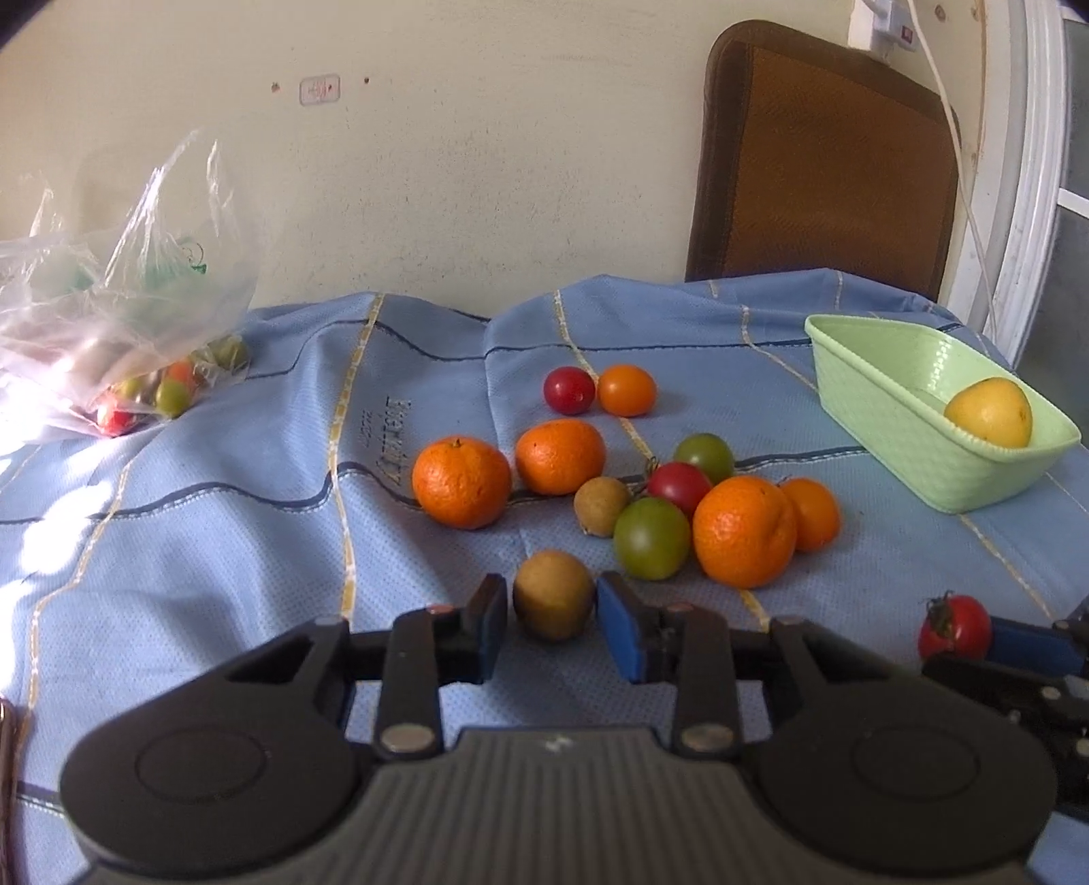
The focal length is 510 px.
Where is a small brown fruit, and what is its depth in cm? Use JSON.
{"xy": [553, 593], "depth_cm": 13.9}
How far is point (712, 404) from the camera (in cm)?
29.1
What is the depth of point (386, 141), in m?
0.321
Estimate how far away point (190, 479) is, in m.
0.195
